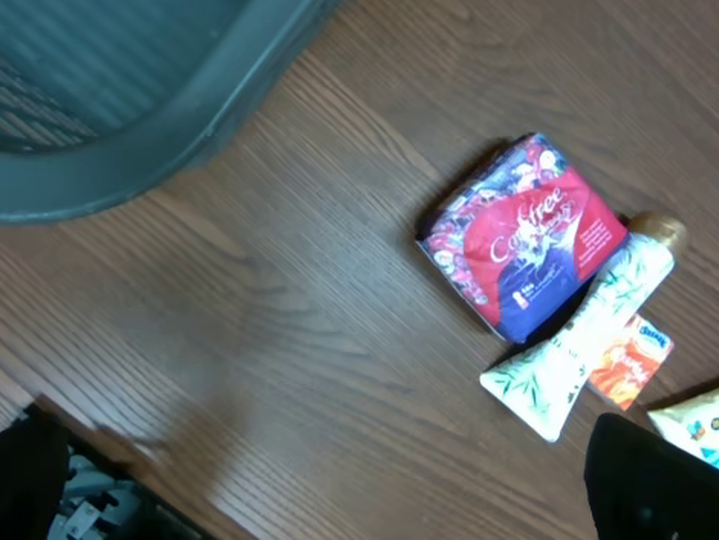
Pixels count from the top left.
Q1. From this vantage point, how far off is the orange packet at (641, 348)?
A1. That's 42.5 centimetres.

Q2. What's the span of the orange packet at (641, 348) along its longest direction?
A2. 7.3 centimetres, roughly.

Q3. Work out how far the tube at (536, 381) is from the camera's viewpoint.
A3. 40.3 centimetres from the camera.

